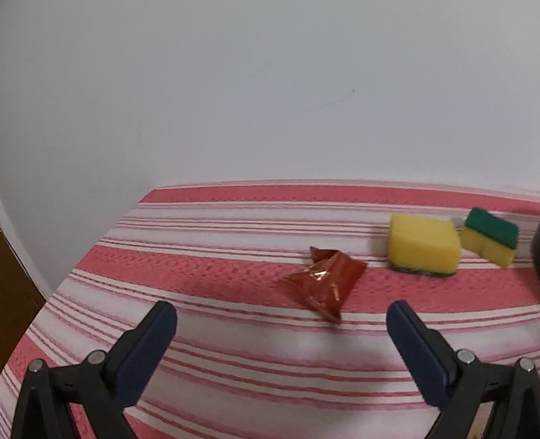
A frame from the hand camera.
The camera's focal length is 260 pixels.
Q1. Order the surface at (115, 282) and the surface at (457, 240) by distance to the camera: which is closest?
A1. It's the surface at (457, 240).

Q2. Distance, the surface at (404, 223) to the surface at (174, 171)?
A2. Somewhere around 39.5 centimetres.

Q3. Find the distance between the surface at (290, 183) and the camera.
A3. Close to 39.2 centimetres.

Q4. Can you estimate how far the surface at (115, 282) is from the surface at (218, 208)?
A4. About 17.4 centimetres.

